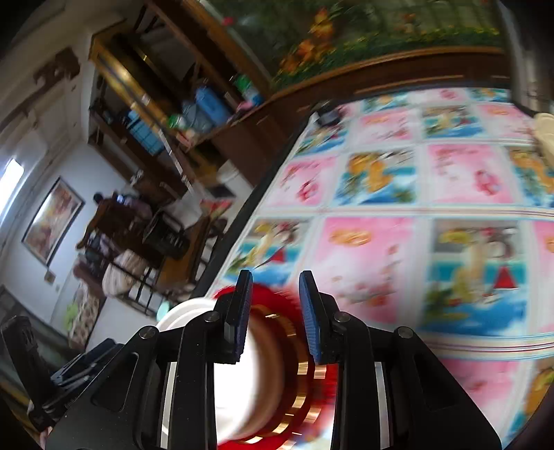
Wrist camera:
camera to the spot at pixel (360,309) distance pls
Use mm.
Answer: 180
Give me the range from the camera to the spot at pixel (327,272). Use mm.
Answer: 229
quick q: the spot at pixel (301,249) farther from cam than the spot at pixel (116,323)?
Answer: No
